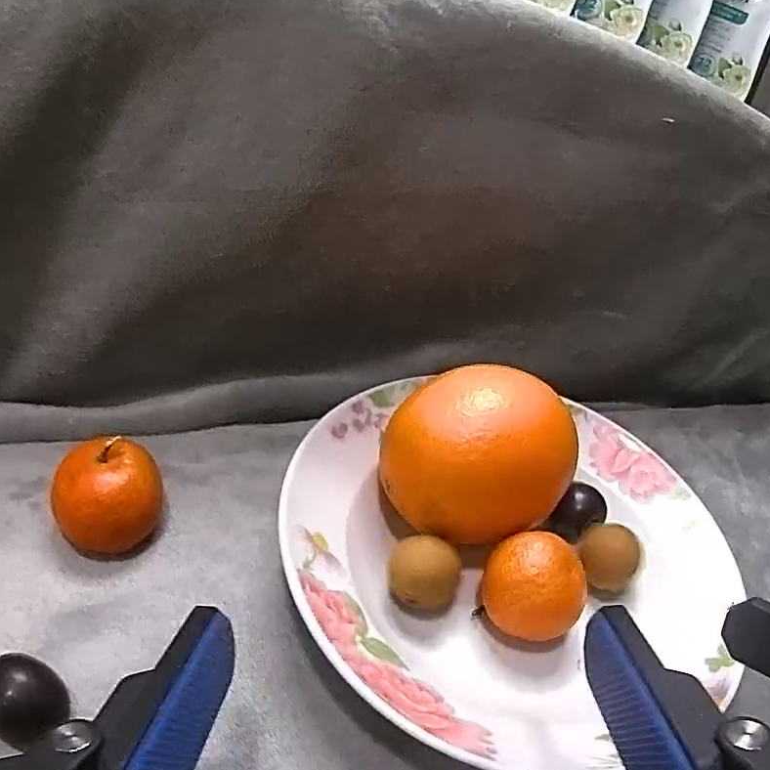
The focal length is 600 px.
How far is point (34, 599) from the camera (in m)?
0.167
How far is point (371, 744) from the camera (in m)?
0.166
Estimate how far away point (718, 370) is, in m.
0.357
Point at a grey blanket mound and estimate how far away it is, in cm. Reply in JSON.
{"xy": [157, 162], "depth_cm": 17.6}
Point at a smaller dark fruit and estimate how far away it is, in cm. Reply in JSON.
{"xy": [27, 696], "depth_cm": 12.9}
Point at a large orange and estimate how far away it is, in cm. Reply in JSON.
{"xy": [478, 453], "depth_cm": 19.1}
